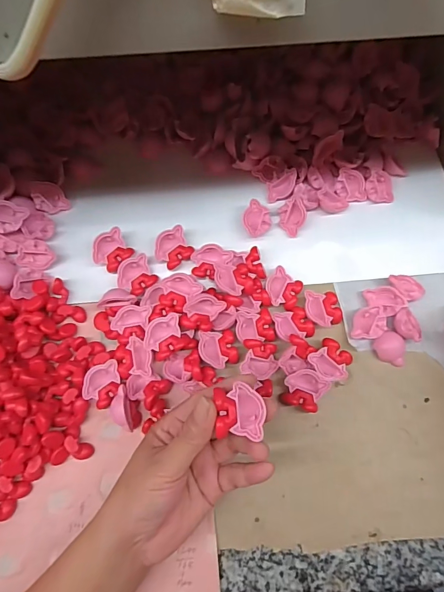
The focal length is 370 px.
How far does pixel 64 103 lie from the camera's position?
39.9 cm

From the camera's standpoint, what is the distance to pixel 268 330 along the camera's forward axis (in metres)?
0.342

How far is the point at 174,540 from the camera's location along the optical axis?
256 mm

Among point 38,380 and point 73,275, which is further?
point 73,275

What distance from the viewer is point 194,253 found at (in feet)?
1.179

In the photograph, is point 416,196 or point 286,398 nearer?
point 286,398

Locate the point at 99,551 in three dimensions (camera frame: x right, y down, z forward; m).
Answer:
(-0.079, 0.165, 0.241)

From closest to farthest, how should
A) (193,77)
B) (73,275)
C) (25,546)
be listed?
(25,546)
(73,275)
(193,77)

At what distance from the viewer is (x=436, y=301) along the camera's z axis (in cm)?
36.6

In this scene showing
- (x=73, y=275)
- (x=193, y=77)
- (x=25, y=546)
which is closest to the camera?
(x=25, y=546)

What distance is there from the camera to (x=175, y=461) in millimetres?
240

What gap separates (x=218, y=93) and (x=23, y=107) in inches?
8.01

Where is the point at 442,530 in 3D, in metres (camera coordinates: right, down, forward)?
(0.180, 0.191, 0.304)

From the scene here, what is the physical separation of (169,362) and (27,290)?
0.486 ft

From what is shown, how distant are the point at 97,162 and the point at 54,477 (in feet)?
1.007

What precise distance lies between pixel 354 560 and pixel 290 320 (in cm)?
19.9

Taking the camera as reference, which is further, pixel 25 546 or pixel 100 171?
pixel 100 171

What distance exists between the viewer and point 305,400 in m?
0.325

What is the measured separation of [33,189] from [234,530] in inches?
14.08

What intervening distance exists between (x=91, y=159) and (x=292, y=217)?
222 mm

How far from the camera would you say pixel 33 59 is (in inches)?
6.41

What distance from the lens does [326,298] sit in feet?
1.166

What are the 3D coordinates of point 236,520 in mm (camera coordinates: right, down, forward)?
(12, 183, 304)
